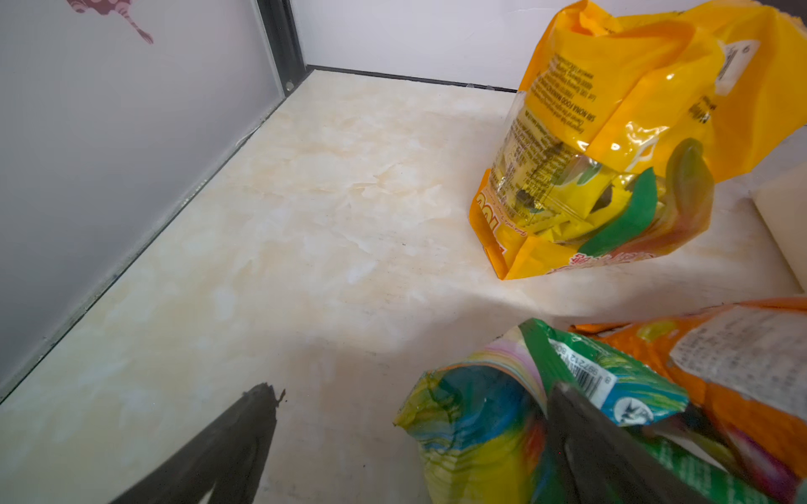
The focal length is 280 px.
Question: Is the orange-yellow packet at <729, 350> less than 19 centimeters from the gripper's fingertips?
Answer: yes

